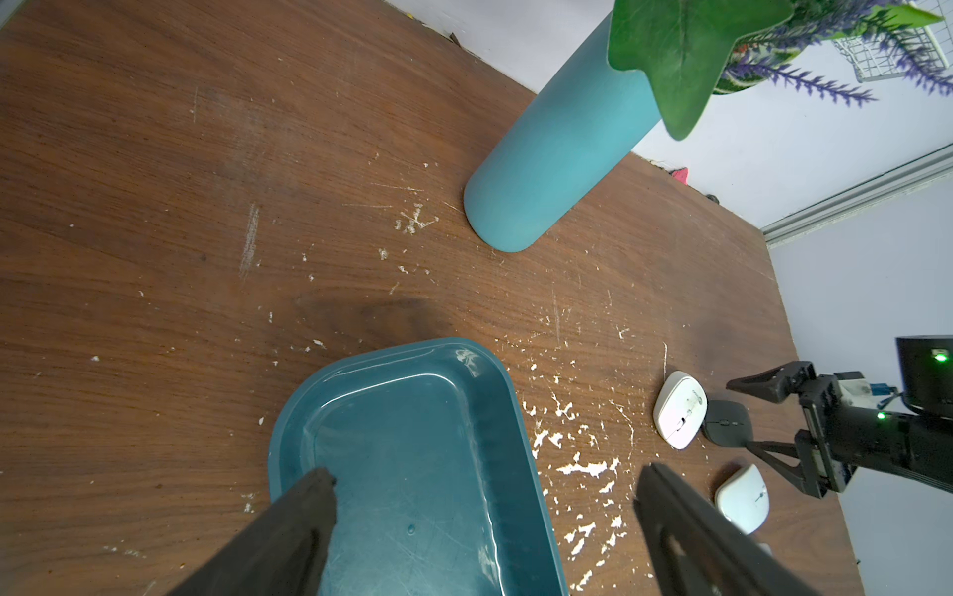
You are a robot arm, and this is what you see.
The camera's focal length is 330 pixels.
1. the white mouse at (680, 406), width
0.061 meters.
